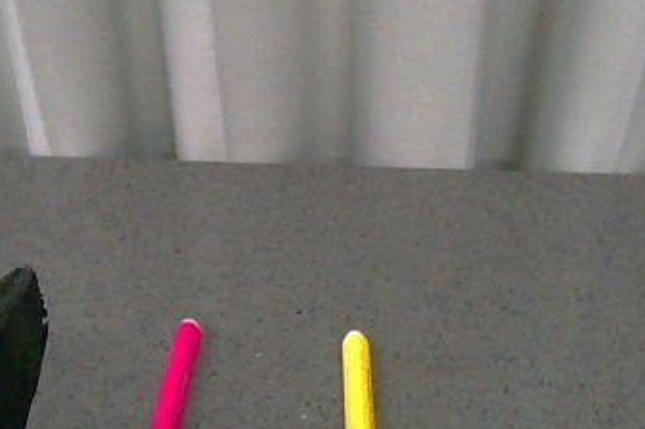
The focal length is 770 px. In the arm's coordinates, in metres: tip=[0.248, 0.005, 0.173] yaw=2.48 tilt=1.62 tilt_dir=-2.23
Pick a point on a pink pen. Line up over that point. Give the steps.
Pink pen: pixel (161, 416)
Going straight down, the gripper lands: below the image
Gap right in the image ≈ -0.081 m
Gap up in the image ≈ 0.217 m
Image right, in the arm's axes = (cos(yaw), sin(yaw)) = (cos(2.48), sin(2.48)) = (-0.789, 0.614)
Image up, in the arm's axes = (-sin(yaw), cos(yaw)) = (-0.614, -0.789)
Move = gap right * image right + gap up * image up = -0.081 * (-0.789, 0.614) + 0.217 * (-0.614, -0.789) = (-0.069, -0.221) m
Target = tip + move = (0.248, 0.005) + (-0.069, -0.221) = (0.179, -0.216) m
Length of the move = sqrt((-0.069)^2 + (-0.221)^2) = 0.232 m
Lined up already (within 0.02 m)? 0.232 >= 0.02, so no
